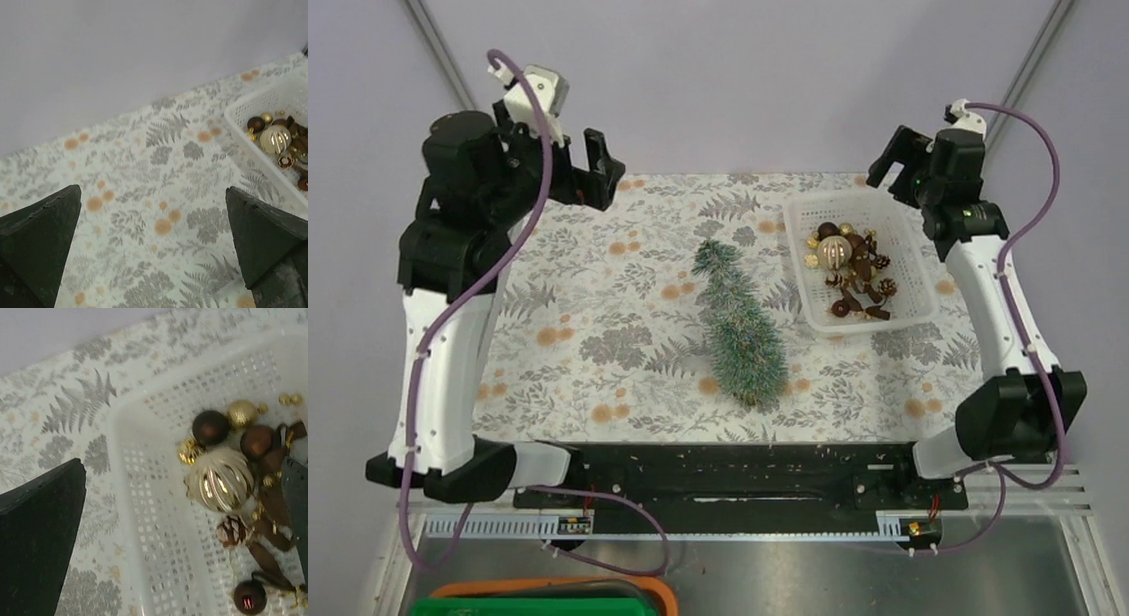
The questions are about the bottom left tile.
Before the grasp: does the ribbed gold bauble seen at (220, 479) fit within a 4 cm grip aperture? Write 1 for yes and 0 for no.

0

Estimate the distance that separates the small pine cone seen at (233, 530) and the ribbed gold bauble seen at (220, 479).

6.5 cm

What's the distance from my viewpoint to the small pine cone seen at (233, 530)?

39.5 cm

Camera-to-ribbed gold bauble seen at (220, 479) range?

38.0 cm

